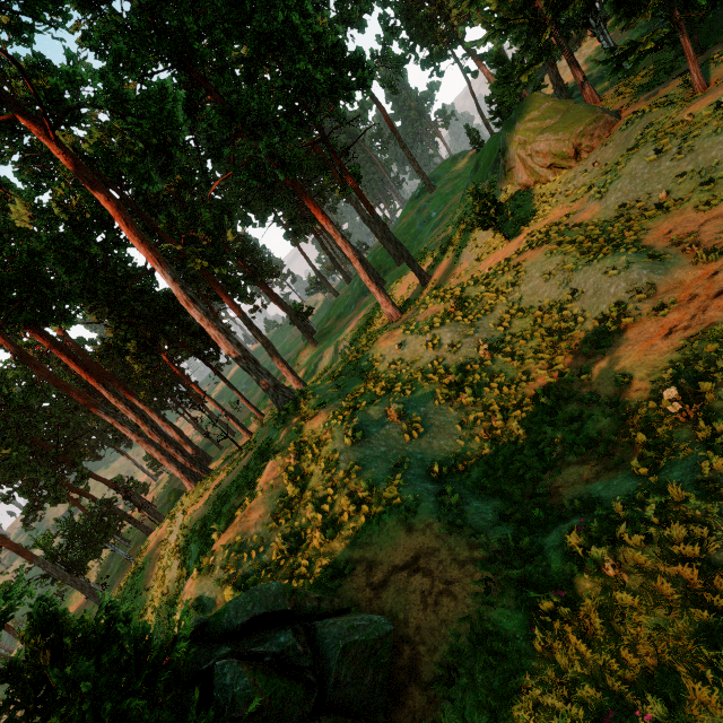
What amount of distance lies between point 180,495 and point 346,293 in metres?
35.3

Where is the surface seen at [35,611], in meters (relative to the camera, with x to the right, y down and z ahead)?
(-3.40, 2.61, 3.77)

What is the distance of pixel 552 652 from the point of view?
17.4 ft

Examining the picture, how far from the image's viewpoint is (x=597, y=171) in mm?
17234

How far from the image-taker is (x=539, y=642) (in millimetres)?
5461

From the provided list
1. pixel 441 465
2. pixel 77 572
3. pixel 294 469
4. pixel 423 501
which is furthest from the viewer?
pixel 77 572

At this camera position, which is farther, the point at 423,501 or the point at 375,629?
the point at 423,501

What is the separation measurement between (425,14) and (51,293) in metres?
51.0

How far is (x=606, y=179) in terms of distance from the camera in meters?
14.7

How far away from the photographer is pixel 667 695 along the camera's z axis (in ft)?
14.0

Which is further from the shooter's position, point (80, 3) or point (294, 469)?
point (80, 3)

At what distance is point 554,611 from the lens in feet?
18.5

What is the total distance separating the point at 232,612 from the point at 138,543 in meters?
62.9

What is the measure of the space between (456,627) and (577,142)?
21128 millimetres

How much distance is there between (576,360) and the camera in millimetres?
11008

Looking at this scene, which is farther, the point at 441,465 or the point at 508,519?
the point at 441,465

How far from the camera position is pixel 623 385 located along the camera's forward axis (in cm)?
922

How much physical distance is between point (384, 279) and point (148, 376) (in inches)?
1124

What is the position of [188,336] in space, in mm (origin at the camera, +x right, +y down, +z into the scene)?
(-16759, -2457, 34938)

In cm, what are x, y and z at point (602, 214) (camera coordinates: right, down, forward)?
(946, -578, 1417)

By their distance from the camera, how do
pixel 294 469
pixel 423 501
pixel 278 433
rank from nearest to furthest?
1. pixel 423 501
2. pixel 294 469
3. pixel 278 433

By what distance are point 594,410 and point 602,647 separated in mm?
5801

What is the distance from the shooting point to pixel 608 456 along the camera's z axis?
808 cm
